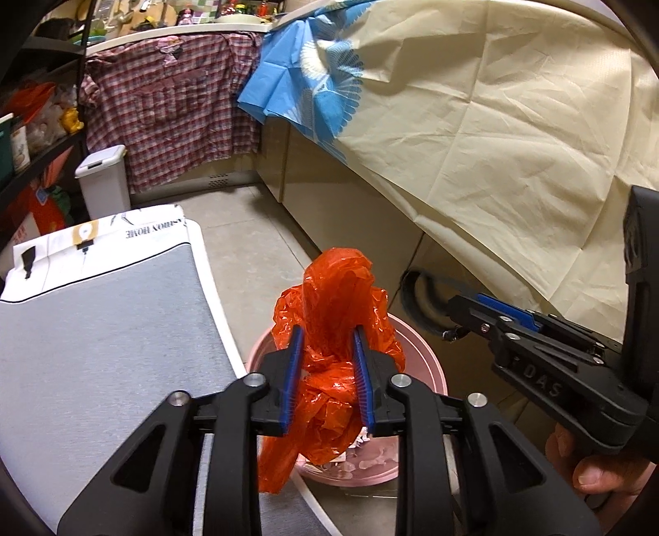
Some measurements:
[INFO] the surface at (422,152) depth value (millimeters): 301
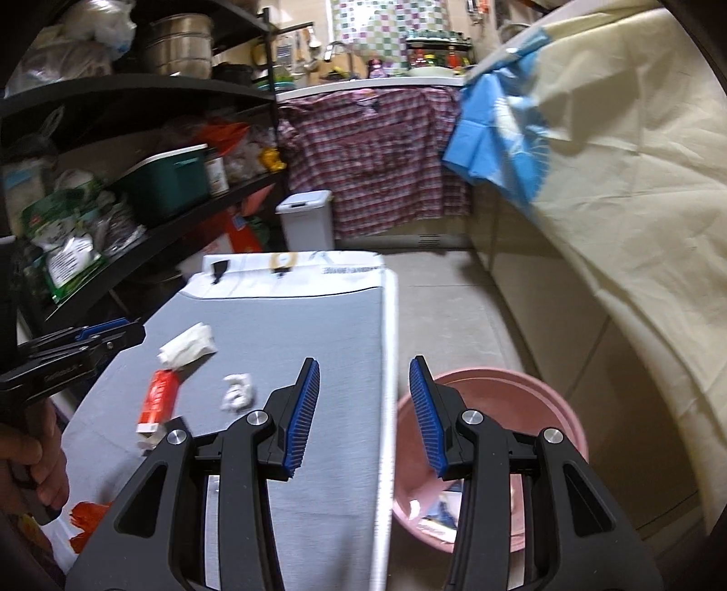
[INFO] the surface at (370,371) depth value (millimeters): 311
